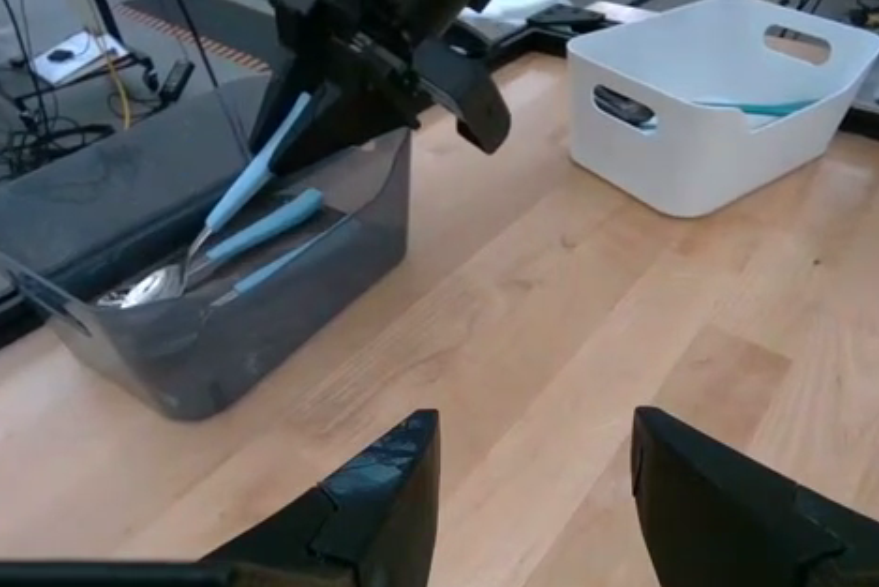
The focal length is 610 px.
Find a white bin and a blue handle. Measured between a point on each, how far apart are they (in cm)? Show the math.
White bin: pixel (685, 59), depth ≈ 49.0 cm
Blue handle: pixel (293, 214), depth ≈ 39.0 cm
Offset across the image ≈ 32.3 cm
Depth offset = 49.0 - 39.0 = 10.0 cm
Distance = √(offset across the image² + depth offset²) = √(32.3² + 10.0²) = 33.8 cm
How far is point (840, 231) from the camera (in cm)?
39.8
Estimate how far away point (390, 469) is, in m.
0.079
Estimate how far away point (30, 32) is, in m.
2.542
